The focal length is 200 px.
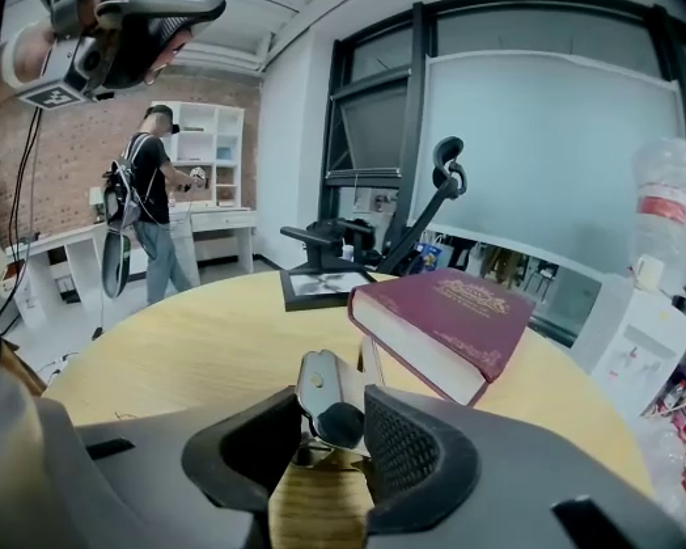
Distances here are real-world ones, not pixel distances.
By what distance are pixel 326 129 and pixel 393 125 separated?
66.1 centimetres

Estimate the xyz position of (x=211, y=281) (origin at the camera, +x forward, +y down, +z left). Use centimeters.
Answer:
(189.7, 5.3, 141.9)

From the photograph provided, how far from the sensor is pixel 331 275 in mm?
334

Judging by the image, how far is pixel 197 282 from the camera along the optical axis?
1680 mm

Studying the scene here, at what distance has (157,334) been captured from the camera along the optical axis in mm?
153

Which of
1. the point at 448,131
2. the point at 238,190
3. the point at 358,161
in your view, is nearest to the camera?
the point at 448,131

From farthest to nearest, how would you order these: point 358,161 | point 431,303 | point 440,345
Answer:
1. point 358,161
2. point 431,303
3. point 440,345

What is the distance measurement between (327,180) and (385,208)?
0.676 m

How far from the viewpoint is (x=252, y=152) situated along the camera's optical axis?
2203 millimetres

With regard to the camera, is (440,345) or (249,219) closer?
(440,345)

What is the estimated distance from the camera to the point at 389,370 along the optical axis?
0.161 meters

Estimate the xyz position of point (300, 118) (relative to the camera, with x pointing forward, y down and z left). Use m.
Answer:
(1.522, -1.405, 0.367)

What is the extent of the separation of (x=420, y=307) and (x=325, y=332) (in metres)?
0.101

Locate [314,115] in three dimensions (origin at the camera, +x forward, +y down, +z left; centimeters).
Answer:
(155.6, -145.6, 24.4)

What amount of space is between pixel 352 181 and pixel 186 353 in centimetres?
171.4

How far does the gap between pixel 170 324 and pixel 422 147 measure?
154.9 centimetres

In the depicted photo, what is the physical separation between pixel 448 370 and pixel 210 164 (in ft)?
8.462

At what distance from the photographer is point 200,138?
160.7 centimetres

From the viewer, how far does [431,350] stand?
0.465 ft

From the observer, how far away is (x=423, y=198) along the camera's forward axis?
50.13 inches

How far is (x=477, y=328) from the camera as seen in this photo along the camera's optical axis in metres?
0.154

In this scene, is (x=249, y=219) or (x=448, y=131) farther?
(x=249, y=219)

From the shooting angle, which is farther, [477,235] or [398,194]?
[398,194]
